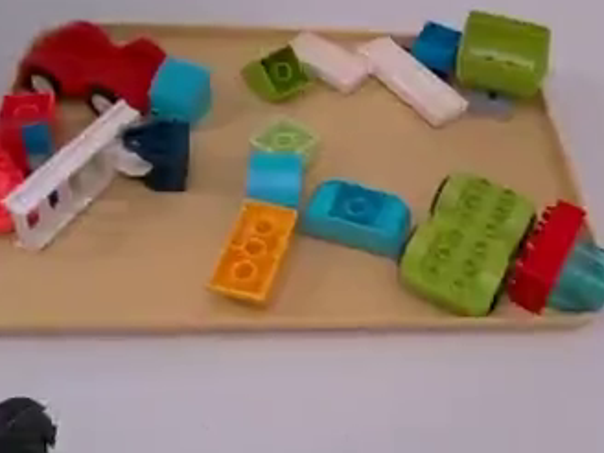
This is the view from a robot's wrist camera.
Question: If x were measured rightward from the left edge, which of the red car and the image centre would have the higher x, the object or the centre?
Answer: the centre

Question: Which side of centre would the red car appear on in a copy of this photo wrongly mirrored left-to-right twice, right or left?
Answer: left

